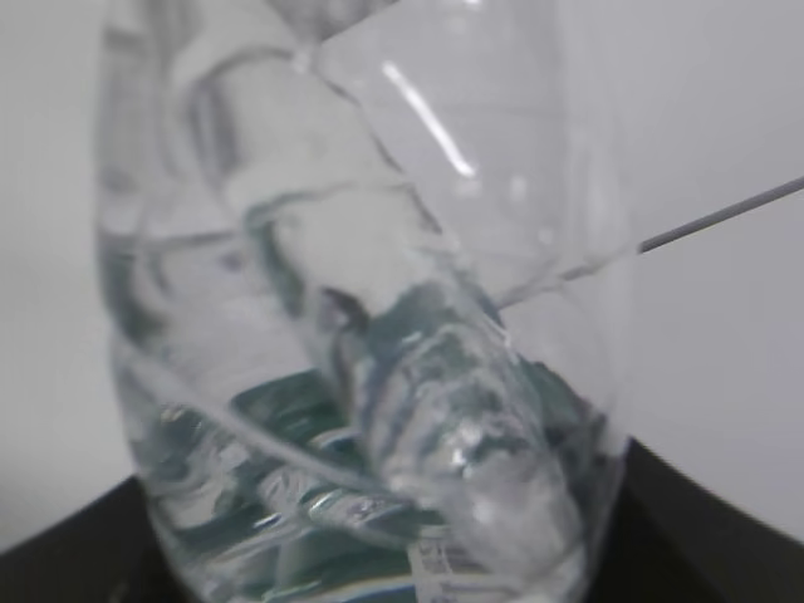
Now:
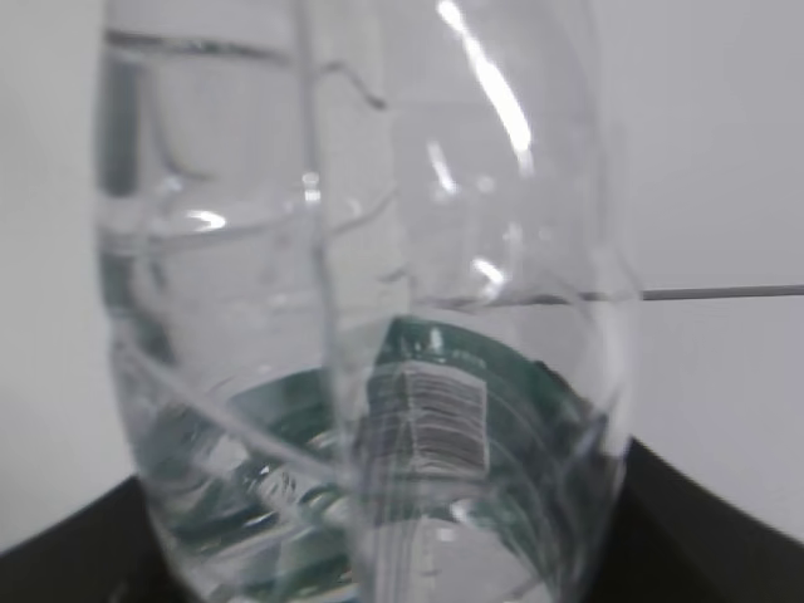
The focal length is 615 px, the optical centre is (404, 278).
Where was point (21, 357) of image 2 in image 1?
hidden
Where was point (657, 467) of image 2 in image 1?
on the gripper
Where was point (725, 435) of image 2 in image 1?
out of view
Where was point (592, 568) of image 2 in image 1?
on the gripper
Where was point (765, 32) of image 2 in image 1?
out of view
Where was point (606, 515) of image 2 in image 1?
on the gripper
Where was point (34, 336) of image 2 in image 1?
hidden
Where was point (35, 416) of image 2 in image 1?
hidden
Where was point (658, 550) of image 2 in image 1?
on the gripper
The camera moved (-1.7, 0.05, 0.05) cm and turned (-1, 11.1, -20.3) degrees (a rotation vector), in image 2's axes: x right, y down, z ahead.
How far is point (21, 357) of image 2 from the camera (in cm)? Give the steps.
Match in image 1: hidden, so can't triangulate
Depth by eye ≈ 25.6 cm
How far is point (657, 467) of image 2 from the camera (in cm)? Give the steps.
Match in image 1: it moves with the camera, so can't triangulate
Depth by eye ≈ 8.4 cm
